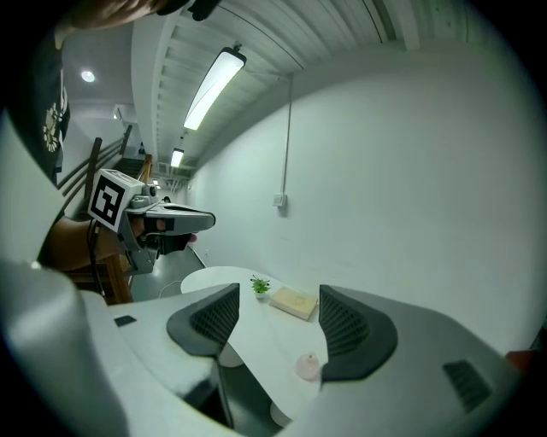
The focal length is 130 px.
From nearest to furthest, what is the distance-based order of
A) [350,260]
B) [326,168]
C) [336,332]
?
[336,332] < [350,260] < [326,168]

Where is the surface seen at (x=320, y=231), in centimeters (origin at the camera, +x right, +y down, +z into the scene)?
(24.8, 6.6, 67.8)

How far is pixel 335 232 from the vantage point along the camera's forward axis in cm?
61.9

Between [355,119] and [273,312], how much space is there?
3.504ft

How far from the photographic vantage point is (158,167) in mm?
2658

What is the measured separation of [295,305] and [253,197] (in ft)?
2.806

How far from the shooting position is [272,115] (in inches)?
37.68

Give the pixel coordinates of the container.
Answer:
(308, 365)

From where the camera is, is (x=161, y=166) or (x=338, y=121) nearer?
(x=338, y=121)

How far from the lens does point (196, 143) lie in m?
2.085

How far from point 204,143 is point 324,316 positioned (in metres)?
2.915

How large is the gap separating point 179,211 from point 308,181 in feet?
2.253

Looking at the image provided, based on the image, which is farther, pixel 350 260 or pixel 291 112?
pixel 291 112

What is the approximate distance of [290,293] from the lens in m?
0.631

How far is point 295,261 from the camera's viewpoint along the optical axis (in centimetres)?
77.9

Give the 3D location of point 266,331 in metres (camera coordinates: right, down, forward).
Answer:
(-0.034, 0.456, 0.427)

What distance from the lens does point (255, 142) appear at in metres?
1.094

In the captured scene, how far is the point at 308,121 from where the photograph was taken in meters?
0.719
